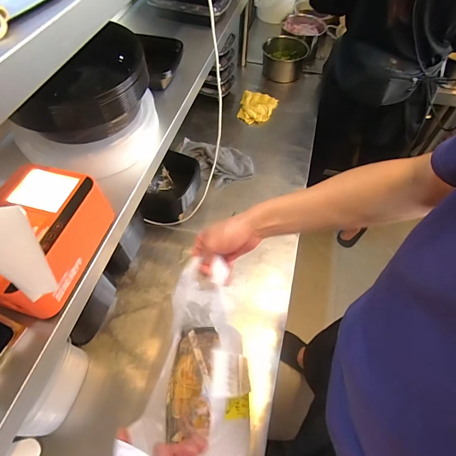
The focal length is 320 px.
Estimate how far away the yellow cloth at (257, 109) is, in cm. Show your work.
Edges: (241, 98), (276, 107)
Physical span ≈ 11.9 cm
Span in the image = √((276 - 241)² + (107 - 98)²) = 36 px
Distance from the camera = focal length × physical span / span in the image = 320 × 11.9 / 36 = 105.8 cm
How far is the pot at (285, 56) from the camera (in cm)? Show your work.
Edges: (285, 35), (285, 83)
Physical span ≈ 17.0 cm
Span in the image = 83 - 35 = 48 px
Distance from the camera = focal length × physical span / span in the image = 320 × 17.0 / 48 = 113.3 cm
